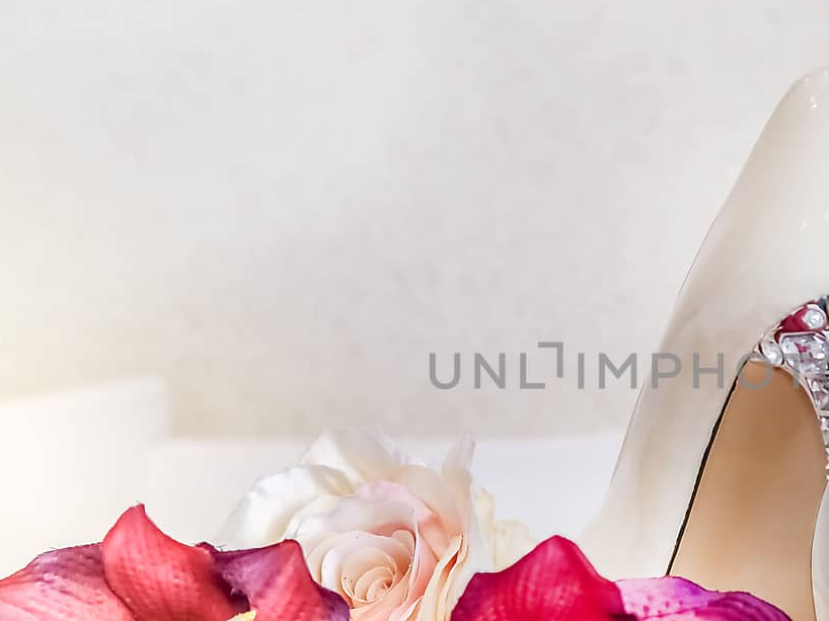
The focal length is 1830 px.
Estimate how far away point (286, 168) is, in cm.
80.1
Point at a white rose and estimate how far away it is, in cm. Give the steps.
Pixel: (375, 538)
Edge pixels: (269, 476), (460, 590)
Size in the image = √((460 - 269)² + (590 - 476)²) = 222 px
Actual size ≈ 7.0 cm
Distance from the camera = focal length · actual size / size in the image = 1830 · 7.0 / 222 = 57.7 cm
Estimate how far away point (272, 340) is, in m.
0.81
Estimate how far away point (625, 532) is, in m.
0.59
